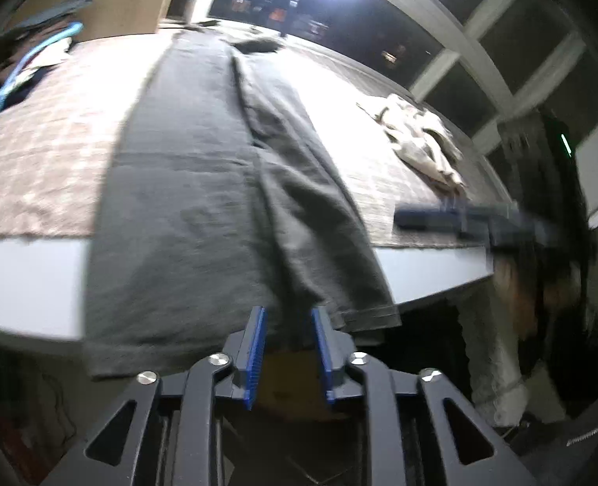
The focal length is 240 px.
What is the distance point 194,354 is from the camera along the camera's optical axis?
0.12 metres

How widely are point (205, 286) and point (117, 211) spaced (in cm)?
9.3

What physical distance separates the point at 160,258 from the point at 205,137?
141 mm

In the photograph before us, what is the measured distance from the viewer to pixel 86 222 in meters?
0.13

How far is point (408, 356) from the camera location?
1.870ft

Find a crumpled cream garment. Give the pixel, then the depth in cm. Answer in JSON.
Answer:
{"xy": [422, 144], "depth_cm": 36.8}

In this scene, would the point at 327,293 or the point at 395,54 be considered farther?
the point at 395,54

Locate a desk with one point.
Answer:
(30, 274)

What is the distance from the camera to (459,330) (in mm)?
707

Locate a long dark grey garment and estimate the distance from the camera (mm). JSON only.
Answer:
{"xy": [199, 187], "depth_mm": 185}

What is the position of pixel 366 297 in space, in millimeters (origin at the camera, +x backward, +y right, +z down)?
(-195, 57, 46)

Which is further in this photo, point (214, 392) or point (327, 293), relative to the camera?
point (327, 293)

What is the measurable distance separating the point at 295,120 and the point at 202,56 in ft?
0.81

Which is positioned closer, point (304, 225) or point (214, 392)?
point (214, 392)

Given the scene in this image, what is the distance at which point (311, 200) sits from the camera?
0.738ft

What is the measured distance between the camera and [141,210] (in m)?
0.15

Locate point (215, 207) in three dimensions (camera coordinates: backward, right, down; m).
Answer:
(-0.182, -0.066, -0.028)

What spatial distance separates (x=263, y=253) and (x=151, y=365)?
11.2 cm

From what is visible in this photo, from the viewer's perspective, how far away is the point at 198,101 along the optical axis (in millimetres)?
247

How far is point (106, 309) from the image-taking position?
0.11 meters
